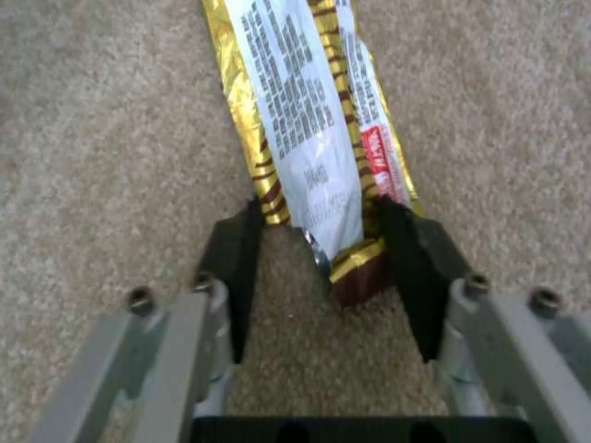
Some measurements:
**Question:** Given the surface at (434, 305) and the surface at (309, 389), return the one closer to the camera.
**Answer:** surface at (434, 305)

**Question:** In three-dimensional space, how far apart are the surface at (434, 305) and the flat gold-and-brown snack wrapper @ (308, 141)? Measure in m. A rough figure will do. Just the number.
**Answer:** 0.06

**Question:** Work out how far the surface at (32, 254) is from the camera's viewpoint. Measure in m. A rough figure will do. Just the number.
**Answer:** 0.12

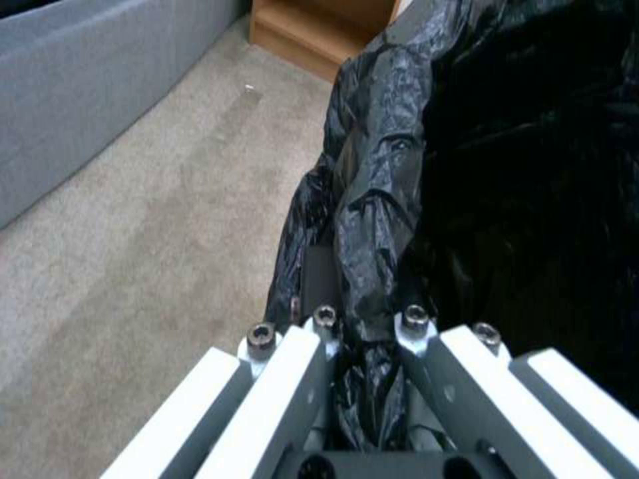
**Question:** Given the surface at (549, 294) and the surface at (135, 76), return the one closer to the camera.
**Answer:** surface at (549, 294)

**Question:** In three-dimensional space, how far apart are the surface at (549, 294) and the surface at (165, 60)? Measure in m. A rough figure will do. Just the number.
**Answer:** 0.73

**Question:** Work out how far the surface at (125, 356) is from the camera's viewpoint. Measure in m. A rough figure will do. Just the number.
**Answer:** 0.41

